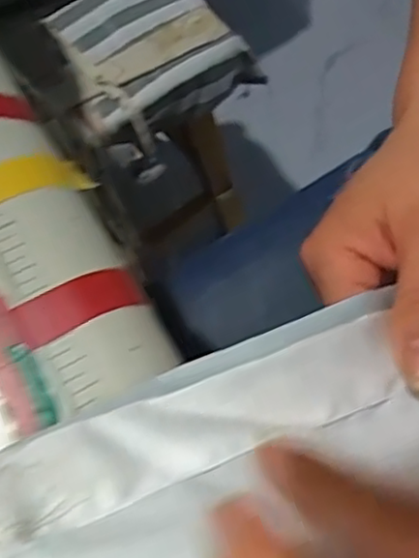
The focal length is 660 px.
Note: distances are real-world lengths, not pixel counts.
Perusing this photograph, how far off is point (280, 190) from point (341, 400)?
38.83 inches

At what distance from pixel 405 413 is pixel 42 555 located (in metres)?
0.121

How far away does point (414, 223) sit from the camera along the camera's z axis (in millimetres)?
231

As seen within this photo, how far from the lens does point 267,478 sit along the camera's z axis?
163 mm

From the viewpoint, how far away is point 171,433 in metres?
0.219

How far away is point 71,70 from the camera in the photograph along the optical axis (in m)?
0.674

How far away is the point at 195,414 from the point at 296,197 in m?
0.283

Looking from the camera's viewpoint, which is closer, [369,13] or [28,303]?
[28,303]

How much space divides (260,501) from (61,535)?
0.243ft

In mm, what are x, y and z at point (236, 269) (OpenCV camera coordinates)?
(18, -7, 439)

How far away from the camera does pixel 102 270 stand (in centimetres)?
25.1

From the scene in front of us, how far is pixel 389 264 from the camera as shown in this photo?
245 millimetres

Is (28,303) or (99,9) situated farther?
(99,9)

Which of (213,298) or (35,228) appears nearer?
(35,228)

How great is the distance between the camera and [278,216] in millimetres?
457

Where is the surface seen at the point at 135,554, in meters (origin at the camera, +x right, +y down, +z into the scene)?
(-0.020, 0.077, 0.198)

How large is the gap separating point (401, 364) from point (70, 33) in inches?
23.68

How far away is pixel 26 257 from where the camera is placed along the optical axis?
9.67 inches

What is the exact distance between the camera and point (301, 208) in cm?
45.5

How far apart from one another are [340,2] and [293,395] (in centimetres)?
124.3

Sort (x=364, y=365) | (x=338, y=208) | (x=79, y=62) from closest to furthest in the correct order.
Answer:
(x=364, y=365)
(x=338, y=208)
(x=79, y=62)

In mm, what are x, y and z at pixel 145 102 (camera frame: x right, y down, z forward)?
(-67, -184, 678)

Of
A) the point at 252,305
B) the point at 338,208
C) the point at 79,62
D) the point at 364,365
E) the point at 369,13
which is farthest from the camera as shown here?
the point at 369,13
